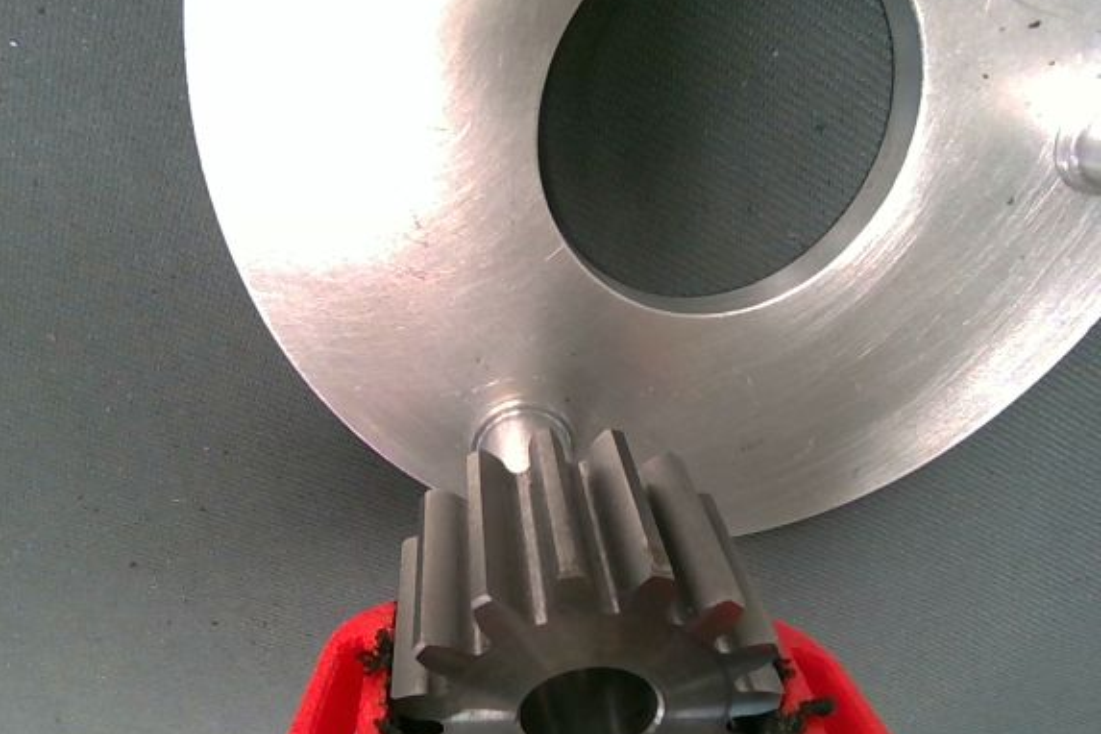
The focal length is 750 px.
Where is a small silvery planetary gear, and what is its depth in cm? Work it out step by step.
Position in the image: (587, 640)
Edge pixels: (396, 709), (732, 551)
Span in pixels = √((732 − 396)² + (709 − 551)²) = 371 px
Physical span ≈ 3.8 cm
Depth = focal length × physical span ÷ span in pixels = 750 × 3.8 ÷ 371 = 7.7 cm
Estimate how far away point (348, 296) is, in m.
0.107
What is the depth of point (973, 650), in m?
0.166
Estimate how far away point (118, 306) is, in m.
0.111
